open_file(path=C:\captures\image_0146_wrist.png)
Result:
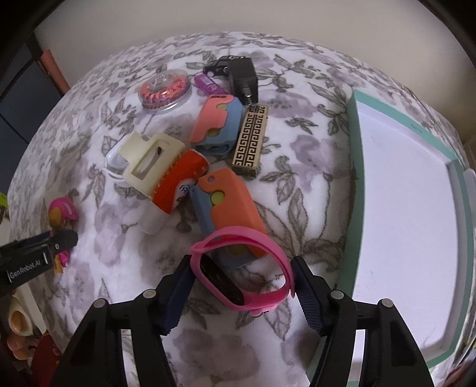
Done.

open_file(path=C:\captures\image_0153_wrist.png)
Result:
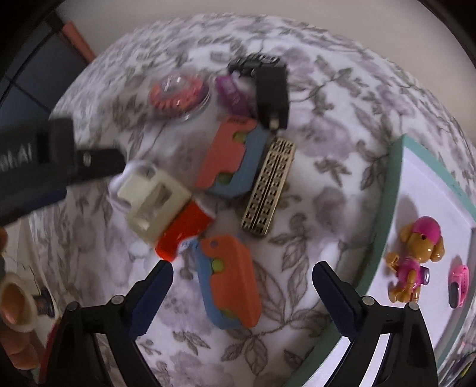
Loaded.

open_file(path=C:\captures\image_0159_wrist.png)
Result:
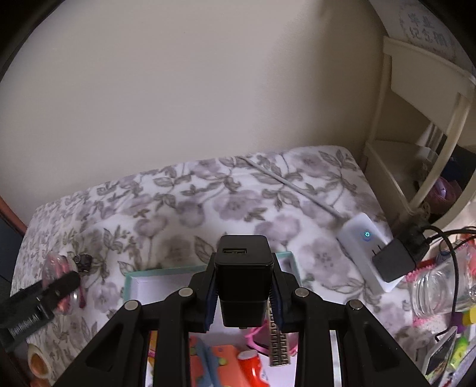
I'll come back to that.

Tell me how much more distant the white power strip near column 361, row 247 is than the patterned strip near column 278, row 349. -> 2 inches.
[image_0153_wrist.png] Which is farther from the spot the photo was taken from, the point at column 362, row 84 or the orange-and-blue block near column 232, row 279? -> The point at column 362, row 84.
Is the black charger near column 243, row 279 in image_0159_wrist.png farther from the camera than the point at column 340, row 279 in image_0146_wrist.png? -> No.
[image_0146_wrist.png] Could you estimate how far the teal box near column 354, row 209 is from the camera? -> 5 inches.
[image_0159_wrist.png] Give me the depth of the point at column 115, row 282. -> 9 inches.
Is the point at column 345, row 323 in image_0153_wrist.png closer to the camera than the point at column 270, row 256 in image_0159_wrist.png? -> Yes.
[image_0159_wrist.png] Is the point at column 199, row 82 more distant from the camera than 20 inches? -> No.
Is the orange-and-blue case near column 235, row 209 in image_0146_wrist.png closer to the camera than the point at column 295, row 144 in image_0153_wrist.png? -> Yes.
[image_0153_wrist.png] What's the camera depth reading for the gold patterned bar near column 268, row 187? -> 5 inches.
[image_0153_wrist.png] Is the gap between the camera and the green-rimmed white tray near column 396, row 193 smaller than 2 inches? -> No.
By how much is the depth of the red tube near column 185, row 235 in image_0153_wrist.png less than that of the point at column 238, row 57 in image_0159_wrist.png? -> 4 inches.
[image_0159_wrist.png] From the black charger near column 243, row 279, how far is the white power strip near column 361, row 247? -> 7 inches.
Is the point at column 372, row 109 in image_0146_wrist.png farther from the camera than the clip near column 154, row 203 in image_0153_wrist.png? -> Yes.
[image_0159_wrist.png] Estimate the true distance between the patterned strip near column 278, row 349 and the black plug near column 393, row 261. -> 6 inches.
